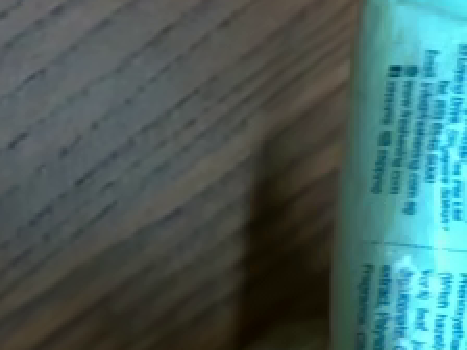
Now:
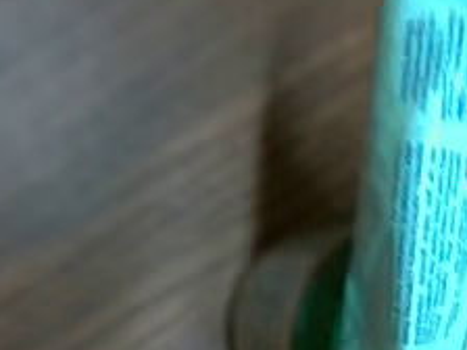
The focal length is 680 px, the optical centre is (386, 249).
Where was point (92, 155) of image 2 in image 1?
[8, 248]
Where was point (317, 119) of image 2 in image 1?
[308, 175]
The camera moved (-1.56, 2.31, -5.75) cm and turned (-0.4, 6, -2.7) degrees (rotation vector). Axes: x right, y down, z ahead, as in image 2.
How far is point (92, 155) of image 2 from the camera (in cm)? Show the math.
In image 1: (8, 248)
Lens distortion: small
With the camera's turn undone = (8, 248) rotated by (0.4, -6, 2.7) degrees = (-91, 222)
Parallax in x = -91 - 92 = -183 px
Pixels from centre = -91 - 386 = -477 px
Depth = (focal length * move right - pixels from centre * move ahead) / parallax = (680 * (-1.56) - (-477) * (-5.75)) / (-183) = (-1060.8 - 2742.75) / (-183) = -3803.55 / (-183) = 20.8 cm
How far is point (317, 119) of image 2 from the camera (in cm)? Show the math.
In image 1: (308, 175)
Lens distortion: small
With the camera's turn undone = (308, 175) rotated by (0.4, -6, 2.7) degrees = (238, 163)
Parallax in x = 238 - 317 = -79 px
Pixels from centre = 238 - 386 = -148 px
Depth = (focal length * move right - pixels from centre * move ahead) / parallax = (680 * (-1.56) - (-148) * (-5.75)) / (-79) = (-1060.8 - 851) / (-79) = -1911.8 / (-79) = 24.2 cm
